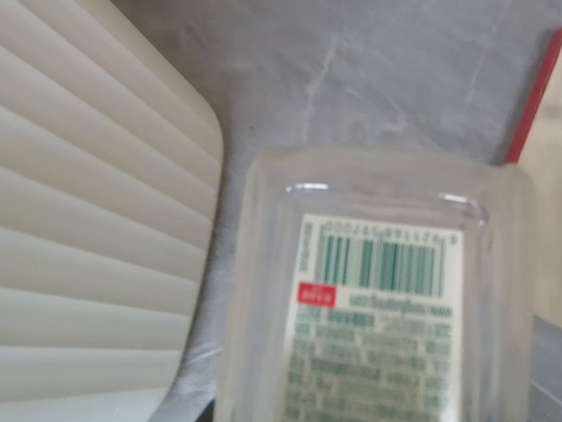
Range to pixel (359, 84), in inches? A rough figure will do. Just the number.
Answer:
10
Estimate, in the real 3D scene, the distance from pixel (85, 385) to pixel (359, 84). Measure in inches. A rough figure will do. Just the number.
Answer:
8
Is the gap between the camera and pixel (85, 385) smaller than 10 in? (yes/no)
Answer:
Yes
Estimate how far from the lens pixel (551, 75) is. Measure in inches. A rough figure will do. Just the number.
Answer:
8
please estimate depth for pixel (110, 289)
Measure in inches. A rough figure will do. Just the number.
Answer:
8
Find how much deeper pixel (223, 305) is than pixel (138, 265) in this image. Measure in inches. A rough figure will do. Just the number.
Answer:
2
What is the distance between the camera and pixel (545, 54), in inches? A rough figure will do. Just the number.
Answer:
8
